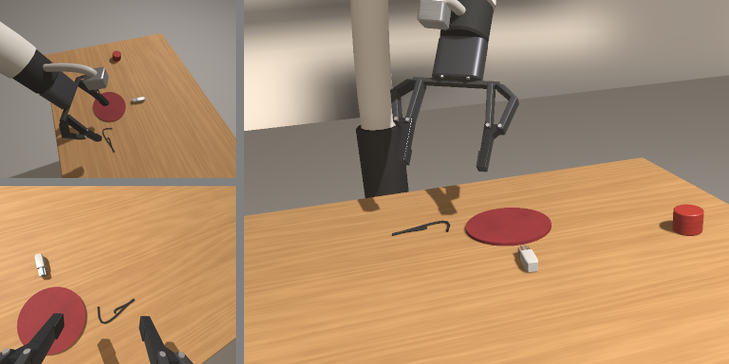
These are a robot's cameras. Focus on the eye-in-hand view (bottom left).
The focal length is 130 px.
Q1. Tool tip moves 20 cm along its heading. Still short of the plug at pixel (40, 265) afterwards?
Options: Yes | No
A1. No

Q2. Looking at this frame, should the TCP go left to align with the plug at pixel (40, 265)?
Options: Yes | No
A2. Yes

